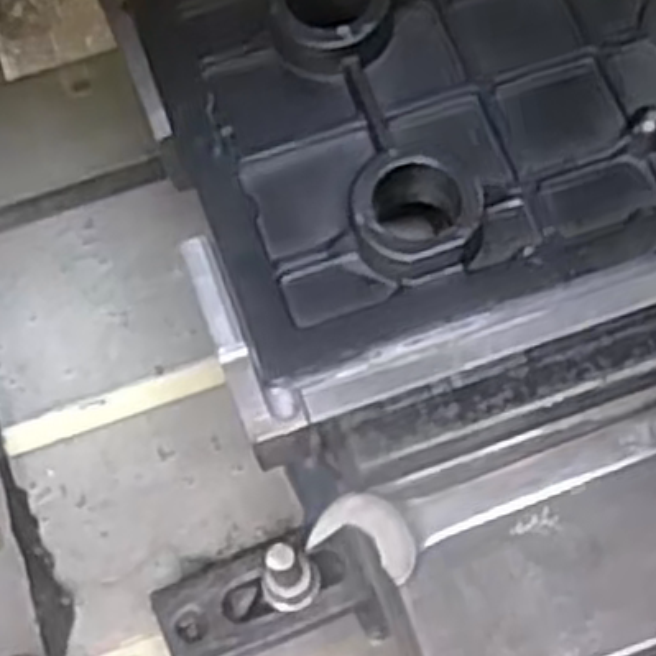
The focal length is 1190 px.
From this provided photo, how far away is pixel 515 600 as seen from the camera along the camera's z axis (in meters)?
0.49

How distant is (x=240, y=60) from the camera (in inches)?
22.30

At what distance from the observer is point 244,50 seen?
0.57 metres

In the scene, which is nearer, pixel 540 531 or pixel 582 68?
pixel 540 531

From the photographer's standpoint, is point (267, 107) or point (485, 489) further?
point (267, 107)

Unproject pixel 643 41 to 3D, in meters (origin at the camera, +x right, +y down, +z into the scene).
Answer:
(0.149, -0.134, 0.561)

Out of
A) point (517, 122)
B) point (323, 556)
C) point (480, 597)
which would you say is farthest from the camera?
point (323, 556)

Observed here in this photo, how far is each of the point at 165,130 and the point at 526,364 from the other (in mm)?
203

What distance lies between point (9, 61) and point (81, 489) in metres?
0.61

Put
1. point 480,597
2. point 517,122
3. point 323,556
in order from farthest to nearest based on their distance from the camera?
point 323,556, point 517,122, point 480,597

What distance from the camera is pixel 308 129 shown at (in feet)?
1.81

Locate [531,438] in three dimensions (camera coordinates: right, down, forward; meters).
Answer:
(0.088, 0.048, 0.508)

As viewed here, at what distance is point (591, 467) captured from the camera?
503 millimetres

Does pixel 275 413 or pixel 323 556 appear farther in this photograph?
pixel 323 556

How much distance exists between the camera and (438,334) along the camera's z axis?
0.52 meters

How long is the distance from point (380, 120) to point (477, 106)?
0.04m

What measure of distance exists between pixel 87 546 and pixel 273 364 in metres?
0.24

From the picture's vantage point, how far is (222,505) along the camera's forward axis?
0.71m

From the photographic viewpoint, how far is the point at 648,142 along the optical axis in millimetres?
535

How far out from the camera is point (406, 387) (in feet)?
1.68

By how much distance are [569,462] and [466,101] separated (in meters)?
0.17

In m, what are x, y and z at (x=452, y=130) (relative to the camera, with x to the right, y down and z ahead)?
(0.057, -0.089, 0.545)

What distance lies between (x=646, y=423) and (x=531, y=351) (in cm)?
5.9
